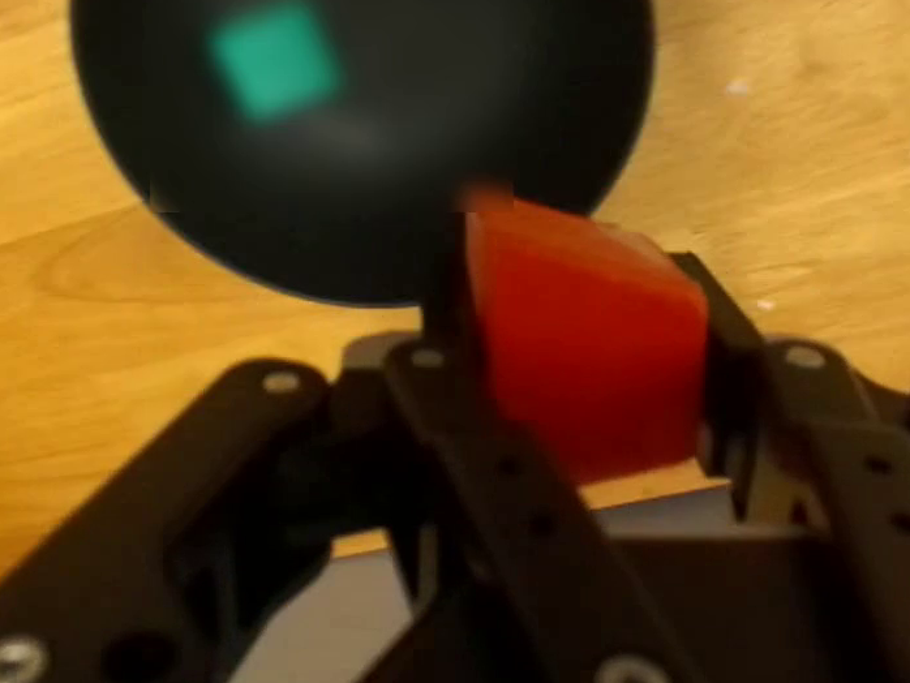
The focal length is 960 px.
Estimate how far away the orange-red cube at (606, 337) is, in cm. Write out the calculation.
Actual size ≈ 3.3 cm
Endpoints: (480, 337), (707, 337)
Size in pixels = 707 - 480 = 227 px
Depth = focal length · actual size / size in pixels = 960 · 3.3 / 227 = 14.0 cm
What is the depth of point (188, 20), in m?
0.32
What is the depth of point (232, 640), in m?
0.10
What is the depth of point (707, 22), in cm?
32.7
